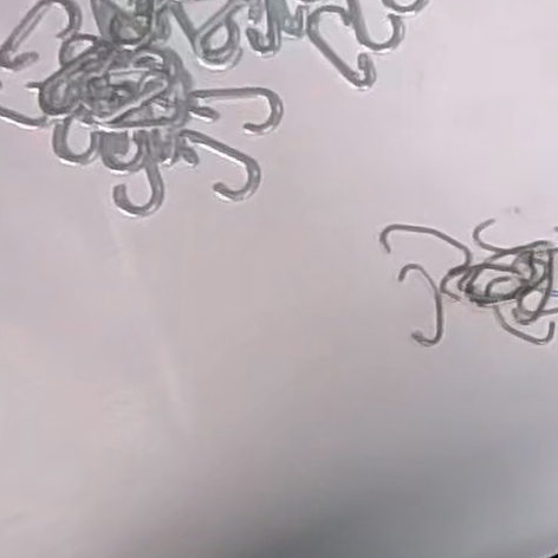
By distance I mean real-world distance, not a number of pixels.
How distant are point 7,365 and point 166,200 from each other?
0.089 m

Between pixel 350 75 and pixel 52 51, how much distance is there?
117 mm

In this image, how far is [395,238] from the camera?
339 millimetres

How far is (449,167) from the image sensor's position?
340 mm

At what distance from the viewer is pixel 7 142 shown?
1.214 feet

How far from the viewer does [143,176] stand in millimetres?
358

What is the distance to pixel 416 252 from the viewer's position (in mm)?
337

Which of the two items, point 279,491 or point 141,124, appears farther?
point 141,124

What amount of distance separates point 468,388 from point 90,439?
147 mm

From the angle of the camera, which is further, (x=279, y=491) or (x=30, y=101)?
(x=30, y=101)

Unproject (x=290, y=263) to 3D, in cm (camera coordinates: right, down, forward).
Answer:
(0.5, -0.6, 34.5)

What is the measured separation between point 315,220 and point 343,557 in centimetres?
13.1

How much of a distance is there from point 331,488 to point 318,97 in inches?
6.02

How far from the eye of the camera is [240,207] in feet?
1.154

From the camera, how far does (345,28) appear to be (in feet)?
1.163

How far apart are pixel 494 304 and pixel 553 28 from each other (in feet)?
0.370

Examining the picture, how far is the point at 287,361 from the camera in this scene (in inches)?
13.35

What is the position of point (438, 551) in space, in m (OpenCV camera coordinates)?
(0.060, 0.103, 0.317)

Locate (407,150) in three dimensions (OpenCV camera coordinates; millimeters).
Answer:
(51, -50, 345)

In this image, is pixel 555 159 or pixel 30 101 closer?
pixel 555 159

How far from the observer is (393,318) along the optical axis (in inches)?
13.12
